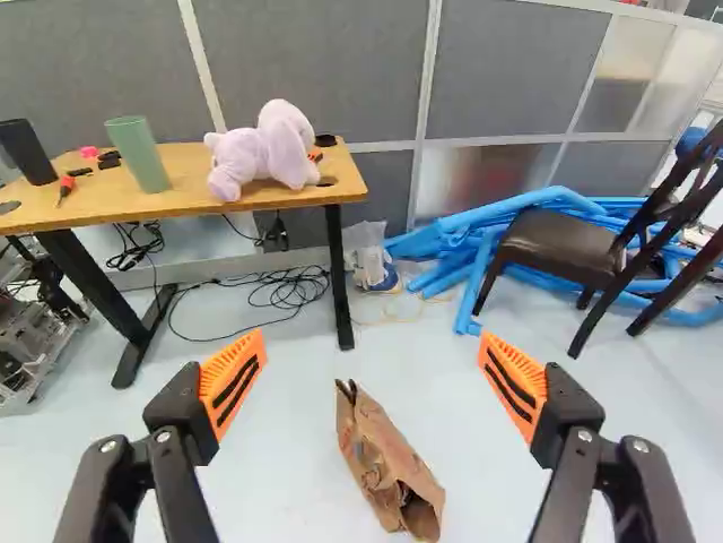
**Question:** From where this photo was taken, how far away is the green cup @ (139, 154) in cm?
**Answer:** About 64.0 centimeters.

**Question:** Work out whether the pale purple stuffed toy @ (263, 153) or point (72, 382) is the more distant one.
**Answer:** Point (72, 382).

**Question:** From where the camera stands, is the brown paper bag @ (384, 464) or point (109, 378) closer?
**Answer:** The brown paper bag @ (384, 464).

**Question:** Work out how far the brown paper bag @ (384, 464) is from the pale purple stuffed toy @ (263, 153). In cm, please.
**Answer:** About 80.3 centimeters.

**Question:** Could you tell me how far apart point (391, 151) and the green cup @ (139, 154) really are in cm?
**Answer:** About 99.2 centimeters.

**Question:** Tell me the distance from the viewpoint to point (630, 339). In cm, please.
**Answer:** About 124.9 centimeters.

**Question:** For this image, is the camera closer to point (669, 257) or not, when compared with point (61, 309)? (Y/N)
**Answer:** N.

**Question:** Report the depth value at point (391, 151). In cm, please.
**Answer:** About 131.2 centimeters.

